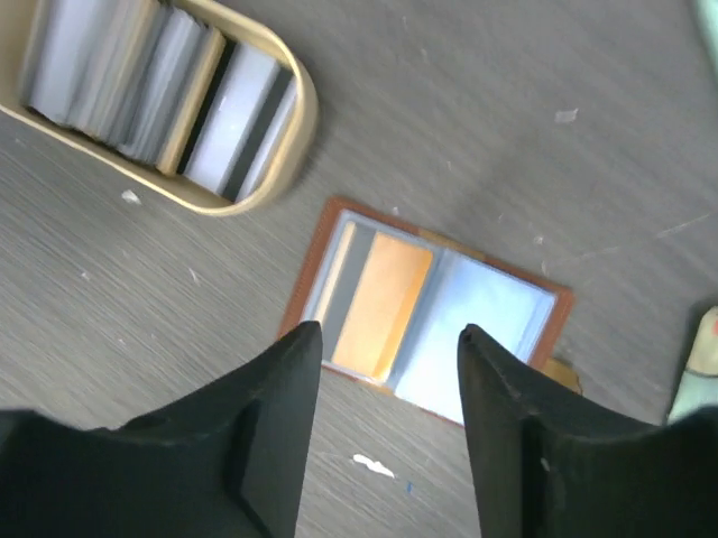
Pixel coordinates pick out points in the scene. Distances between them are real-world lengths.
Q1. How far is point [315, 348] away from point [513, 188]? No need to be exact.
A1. It comes to 19 cm.

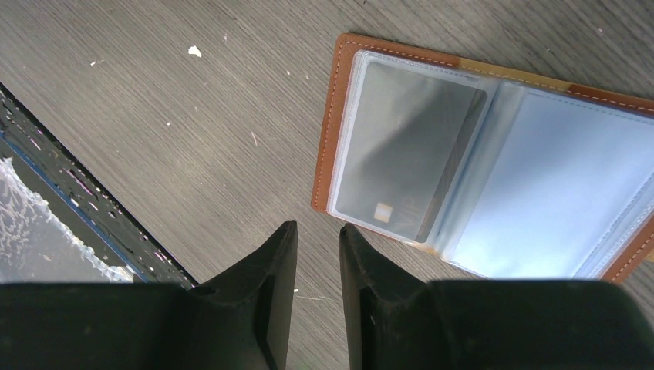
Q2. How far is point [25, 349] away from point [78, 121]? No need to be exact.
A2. It comes to 33 cm.

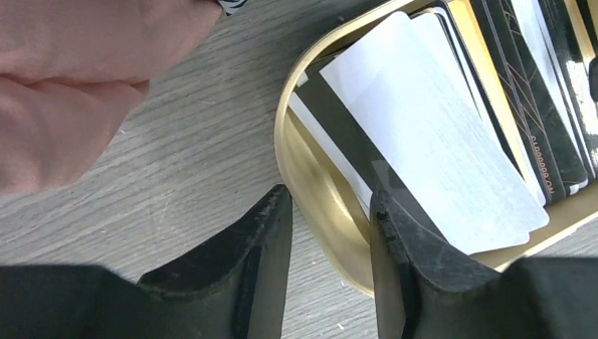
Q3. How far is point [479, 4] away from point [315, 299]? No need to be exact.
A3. It comes to 14 cm.

